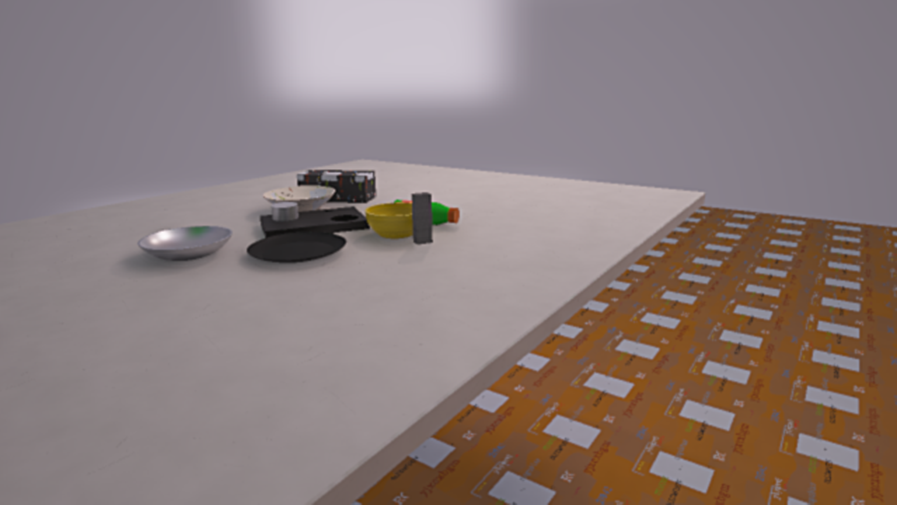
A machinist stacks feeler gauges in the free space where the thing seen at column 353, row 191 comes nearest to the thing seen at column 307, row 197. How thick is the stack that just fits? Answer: 2 cm
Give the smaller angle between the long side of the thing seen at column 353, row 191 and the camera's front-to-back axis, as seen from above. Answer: 78°
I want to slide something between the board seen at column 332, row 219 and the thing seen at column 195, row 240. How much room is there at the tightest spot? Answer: 6 cm
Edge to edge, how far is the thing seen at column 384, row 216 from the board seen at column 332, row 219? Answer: 2 cm
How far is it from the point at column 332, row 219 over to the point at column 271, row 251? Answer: 18 cm
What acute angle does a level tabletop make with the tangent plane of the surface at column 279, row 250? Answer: 2°
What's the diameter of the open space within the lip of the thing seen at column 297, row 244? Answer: 16 cm
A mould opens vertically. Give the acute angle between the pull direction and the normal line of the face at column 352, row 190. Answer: 90°
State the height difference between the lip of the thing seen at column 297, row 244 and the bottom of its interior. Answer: 1 cm
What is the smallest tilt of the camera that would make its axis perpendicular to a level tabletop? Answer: 72°
